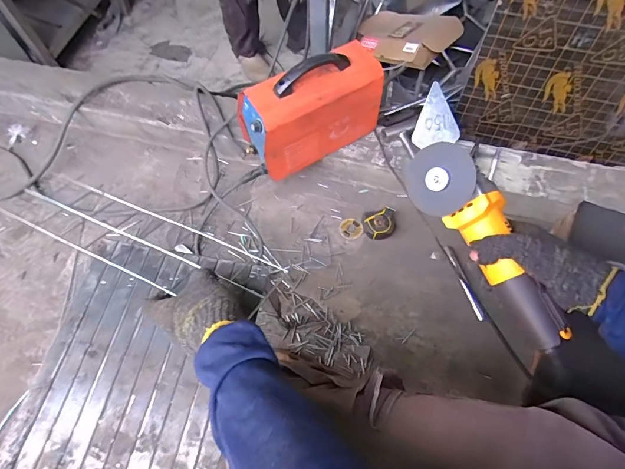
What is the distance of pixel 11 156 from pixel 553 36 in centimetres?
152.2

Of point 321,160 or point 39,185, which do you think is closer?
point 321,160

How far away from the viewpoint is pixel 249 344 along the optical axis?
31.4 cm

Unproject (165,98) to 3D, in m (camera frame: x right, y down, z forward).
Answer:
(-0.442, -0.408, 1.076)

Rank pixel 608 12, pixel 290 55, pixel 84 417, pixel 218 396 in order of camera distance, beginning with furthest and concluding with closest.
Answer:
pixel 290 55, pixel 608 12, pixel 84 417, pixel 218 396

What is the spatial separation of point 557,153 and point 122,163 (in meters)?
1.270

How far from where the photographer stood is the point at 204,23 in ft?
6.012

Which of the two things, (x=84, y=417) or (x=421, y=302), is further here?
(x=421, y=302)

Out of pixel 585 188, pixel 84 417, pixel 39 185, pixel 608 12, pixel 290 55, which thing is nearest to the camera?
pixel 84 417

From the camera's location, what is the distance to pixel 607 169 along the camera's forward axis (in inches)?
35.79

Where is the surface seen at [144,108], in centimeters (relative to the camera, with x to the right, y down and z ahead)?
(-49.4, -37.3, 105.5)

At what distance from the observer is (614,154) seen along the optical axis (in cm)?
96.3

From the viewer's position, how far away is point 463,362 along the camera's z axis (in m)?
0.818

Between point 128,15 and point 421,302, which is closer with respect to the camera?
point 421,302

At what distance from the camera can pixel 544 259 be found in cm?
39.6

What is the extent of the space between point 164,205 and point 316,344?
1.909 feet

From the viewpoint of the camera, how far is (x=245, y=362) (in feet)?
0.974

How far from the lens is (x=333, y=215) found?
3.276ft

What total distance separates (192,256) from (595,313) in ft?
1.645

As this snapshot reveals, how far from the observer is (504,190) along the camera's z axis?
0.907 m

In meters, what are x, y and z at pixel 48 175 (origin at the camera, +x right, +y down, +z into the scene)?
(-0.798, -0.177, 1.083)

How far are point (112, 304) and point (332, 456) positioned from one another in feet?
1.298

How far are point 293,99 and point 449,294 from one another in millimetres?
590
